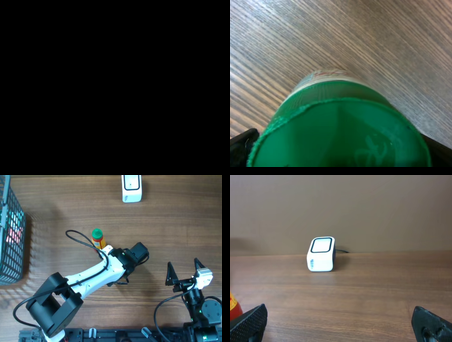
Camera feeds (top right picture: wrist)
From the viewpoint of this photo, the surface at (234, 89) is 122mm away.
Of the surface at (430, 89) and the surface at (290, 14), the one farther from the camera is the surface at (430, 89).
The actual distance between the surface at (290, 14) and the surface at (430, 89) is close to 139mm.
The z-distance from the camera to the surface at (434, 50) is 135mm.
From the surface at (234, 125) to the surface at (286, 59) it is 77mm.
